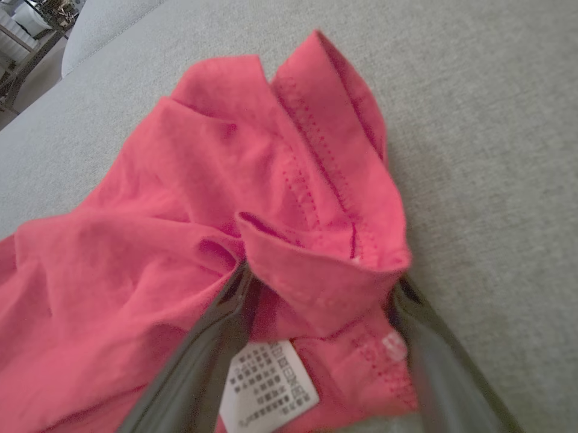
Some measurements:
From the viewpoint of this photo, pixel 215,227 is 105 mm away.
From the viewpoint of this photo, the hem at 321,282 is 77 mm away.
From the viewpoint of this photo, pixel 442,171 is 98 mm away.
From the viewpoint of this photo, pixel 377,188 is 89 mm away.
From the viewpoint of this photo, pixel 277,261 is 80 mm away.
